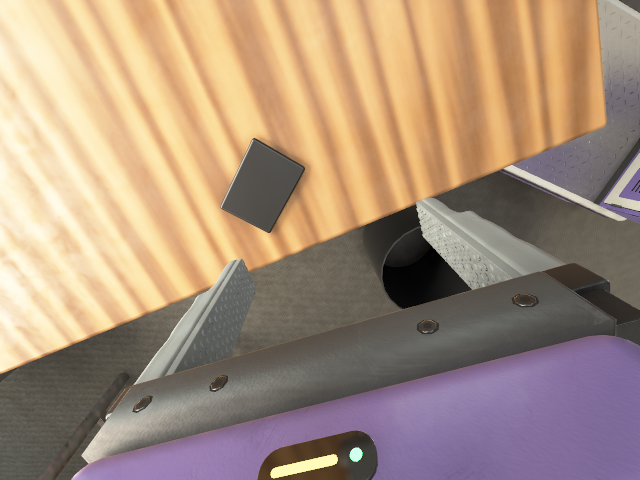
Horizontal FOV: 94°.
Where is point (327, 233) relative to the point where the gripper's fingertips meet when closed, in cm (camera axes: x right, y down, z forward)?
(0.4, -1.5, 25.9)

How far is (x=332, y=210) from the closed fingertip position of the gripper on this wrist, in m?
0.252

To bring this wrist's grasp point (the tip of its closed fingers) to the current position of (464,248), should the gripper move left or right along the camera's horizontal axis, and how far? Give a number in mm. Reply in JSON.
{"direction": "right", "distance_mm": 50}

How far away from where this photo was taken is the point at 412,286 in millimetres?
1150

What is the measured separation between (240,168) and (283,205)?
0.248 ft

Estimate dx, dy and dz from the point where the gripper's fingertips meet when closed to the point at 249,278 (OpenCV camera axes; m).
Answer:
(-0.052, 0.020, 0.003)

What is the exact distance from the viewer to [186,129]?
1.277ft

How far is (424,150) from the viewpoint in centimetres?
40.8

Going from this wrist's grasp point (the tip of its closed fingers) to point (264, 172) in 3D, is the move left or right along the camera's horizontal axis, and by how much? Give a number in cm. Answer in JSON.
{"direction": "left", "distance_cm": 8.3}

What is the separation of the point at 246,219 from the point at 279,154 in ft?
0.338

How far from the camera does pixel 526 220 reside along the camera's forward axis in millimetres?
1251

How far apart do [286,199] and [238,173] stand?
73mm

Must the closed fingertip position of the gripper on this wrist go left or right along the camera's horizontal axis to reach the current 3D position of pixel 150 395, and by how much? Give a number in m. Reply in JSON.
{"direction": "left", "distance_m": 0.050}

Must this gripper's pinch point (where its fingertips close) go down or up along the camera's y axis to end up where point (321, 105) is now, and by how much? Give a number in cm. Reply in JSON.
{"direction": "up", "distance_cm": 17.9}

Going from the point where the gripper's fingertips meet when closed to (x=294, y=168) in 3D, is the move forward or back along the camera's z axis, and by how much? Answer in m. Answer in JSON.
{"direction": "forward", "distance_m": 0.217}

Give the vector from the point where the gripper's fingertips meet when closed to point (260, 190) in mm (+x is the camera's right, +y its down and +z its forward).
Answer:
(-90, -73, 226)

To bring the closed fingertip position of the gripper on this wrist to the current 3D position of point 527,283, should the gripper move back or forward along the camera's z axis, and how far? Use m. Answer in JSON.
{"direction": "back", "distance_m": 0.119}

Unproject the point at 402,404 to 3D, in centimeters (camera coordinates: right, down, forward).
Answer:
(1.4, 2.8, 5.0)

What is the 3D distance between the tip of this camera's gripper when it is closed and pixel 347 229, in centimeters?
26.1

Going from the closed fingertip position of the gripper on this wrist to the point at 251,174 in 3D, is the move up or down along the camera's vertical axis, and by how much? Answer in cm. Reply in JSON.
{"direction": "up", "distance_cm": 9.4}
